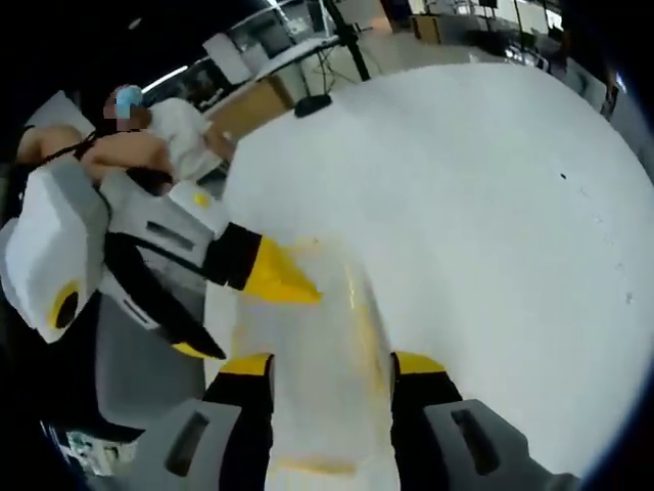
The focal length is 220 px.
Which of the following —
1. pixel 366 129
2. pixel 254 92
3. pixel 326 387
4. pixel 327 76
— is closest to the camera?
pixel 326 387

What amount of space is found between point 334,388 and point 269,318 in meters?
0.113

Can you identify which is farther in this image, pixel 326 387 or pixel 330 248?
pixel 330 248

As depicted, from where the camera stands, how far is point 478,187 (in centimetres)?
21.5

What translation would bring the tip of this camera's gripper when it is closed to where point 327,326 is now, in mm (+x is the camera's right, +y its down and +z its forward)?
(-14, 22, 87)

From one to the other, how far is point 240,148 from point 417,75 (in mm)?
532

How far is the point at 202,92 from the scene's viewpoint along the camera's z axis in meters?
1.603

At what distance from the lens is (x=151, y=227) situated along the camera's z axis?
71 mm

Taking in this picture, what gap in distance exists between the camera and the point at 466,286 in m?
0.178

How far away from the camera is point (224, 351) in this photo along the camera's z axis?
24.8cm

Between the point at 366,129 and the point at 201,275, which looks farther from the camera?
the point at 366,129

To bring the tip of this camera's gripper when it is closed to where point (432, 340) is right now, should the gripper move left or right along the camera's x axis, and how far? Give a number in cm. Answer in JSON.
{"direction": "right", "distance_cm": 8.2}

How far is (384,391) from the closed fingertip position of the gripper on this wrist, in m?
0.091

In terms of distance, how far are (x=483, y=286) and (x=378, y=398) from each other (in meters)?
0.146

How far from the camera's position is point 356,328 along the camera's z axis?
0.203 m

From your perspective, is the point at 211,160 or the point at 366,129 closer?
the point at 366,129

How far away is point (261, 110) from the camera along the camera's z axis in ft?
4.670

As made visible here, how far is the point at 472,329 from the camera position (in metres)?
0.159

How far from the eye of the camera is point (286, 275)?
0.102 meters

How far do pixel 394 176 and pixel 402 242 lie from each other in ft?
0.334

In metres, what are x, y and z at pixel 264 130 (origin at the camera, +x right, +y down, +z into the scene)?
(-0.184, -0.337, 0.513)

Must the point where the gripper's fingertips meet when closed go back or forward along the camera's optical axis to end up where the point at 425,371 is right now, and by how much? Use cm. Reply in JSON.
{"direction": "back", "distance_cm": 5.2}

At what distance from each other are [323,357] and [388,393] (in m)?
0.075

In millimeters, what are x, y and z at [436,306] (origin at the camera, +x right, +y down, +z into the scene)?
(100, 51, 183)

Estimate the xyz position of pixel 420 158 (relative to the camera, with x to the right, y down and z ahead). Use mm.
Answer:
(128, -133, 268)

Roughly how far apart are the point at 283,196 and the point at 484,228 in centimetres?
28.9

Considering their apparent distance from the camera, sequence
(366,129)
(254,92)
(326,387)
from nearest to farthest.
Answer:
(326,387), (366,129), (254,92)
